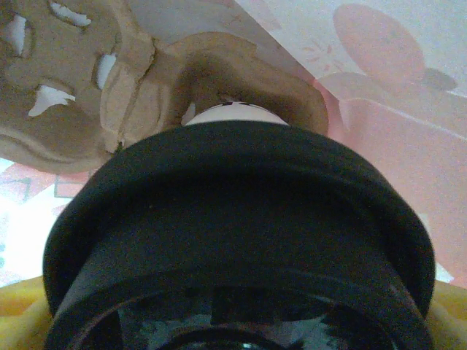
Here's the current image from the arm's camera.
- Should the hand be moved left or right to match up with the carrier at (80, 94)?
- Left, no doubt.
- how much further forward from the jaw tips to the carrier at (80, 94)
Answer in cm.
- Looks like 11.2 cm.
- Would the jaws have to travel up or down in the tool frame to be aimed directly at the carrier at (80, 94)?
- It's up.
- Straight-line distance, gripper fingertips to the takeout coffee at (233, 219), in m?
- About 0.053 m from the takeout coffee at (233, 219).
